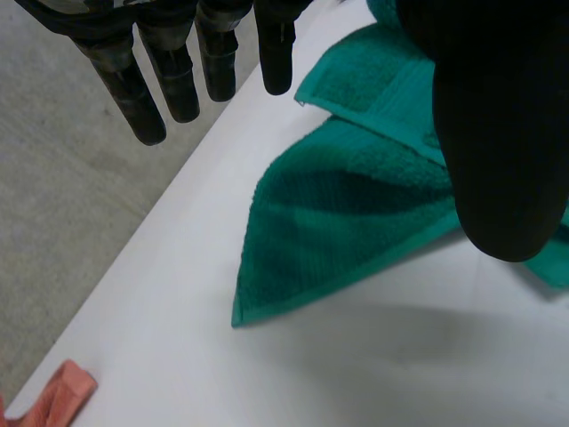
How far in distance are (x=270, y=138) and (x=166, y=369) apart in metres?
0.271

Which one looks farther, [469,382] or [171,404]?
[171,404]

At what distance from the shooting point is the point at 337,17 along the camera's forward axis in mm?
580

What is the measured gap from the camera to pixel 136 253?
0.492 m

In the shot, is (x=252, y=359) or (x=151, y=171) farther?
(x=151, y=171)

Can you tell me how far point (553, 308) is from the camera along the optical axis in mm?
125

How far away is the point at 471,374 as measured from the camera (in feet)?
0.416

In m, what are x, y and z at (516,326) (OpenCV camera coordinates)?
(0.085, 0.041, 0.128)

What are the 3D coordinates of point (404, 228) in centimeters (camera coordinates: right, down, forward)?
(6.4, 0.6, 18.9)

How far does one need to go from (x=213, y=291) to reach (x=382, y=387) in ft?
0.545

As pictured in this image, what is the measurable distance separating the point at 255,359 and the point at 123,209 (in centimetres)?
46.1

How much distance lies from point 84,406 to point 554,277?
0.349 meters

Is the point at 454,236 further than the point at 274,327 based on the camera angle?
No

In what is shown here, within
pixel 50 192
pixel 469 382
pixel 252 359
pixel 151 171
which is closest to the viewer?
pixel 469 382

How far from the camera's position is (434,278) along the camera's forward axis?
0.161 metres

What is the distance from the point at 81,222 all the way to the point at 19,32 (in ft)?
0.941

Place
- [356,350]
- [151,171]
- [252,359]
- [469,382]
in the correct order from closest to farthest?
[469,382]
[356,350]
[252,359]
[151,171]

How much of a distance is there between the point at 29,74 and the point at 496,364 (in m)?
0.643

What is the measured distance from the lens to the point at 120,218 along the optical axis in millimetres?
571

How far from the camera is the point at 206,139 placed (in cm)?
66.1

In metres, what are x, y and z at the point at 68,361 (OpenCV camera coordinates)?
(-0.199, 0.134, 0.318)

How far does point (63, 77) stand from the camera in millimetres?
533

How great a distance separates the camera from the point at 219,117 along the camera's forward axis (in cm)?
71.3
